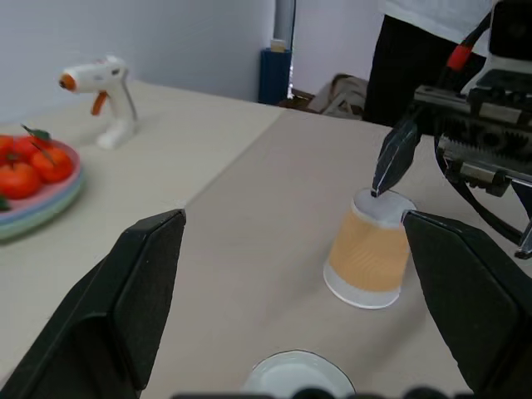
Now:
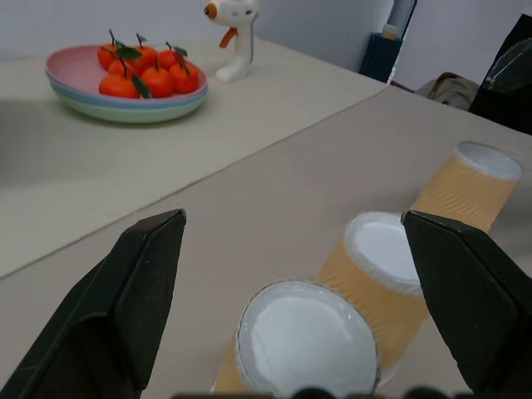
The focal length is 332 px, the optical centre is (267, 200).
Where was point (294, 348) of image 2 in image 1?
out of view
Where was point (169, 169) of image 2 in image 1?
[44, 298]
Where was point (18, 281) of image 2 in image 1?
out of view
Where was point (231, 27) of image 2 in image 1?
[99, 92]
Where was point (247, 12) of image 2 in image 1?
[113, 73]
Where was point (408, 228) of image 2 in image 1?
on the gripper
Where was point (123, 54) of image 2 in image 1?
out of view
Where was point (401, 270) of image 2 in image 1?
out of view
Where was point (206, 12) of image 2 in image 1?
[62, 85]
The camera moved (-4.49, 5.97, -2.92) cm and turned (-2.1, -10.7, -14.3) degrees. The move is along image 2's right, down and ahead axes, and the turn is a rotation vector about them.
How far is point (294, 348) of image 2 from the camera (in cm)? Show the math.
Same point in image 1: out of view, so can't triangulate
Depth by eye ≈ 11.1 cm
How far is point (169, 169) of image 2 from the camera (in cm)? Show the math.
Same point in image 1: (44, 298)
Lens distortion: small
Without the rotation = (44, 298) rotated by (2.1, 10.7, 14.3) degrees = (112, 231)
Disparity in y = 231 - 169 = 62 px
Pixels from centre = 231 - 200 = 31 px
Depth = (focal length × move down - pixels from centre × move ahead) / disparity = (332 × 5.97 - 31 × (-2.92)) / 62 = (1982.04 - (-90.52)) / 62 = 2072.56 / 62 = 33.4 cm
